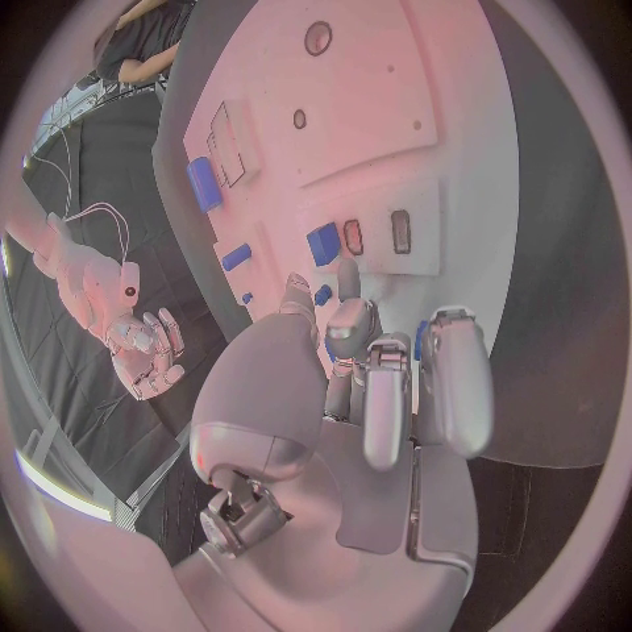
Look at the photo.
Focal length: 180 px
i need the depth for point (270, 269) That's 21.1 cm.
Estimate the camera's range to point (432, 267). 10.4 cm.
Checking: how far is point (184, 323) from my camera right now? It's about 94.3 cm away.
Which is farther from the spot the photo was taken from, point (424, 289) or point (379, 156)? Point (424, 289) is deeper.
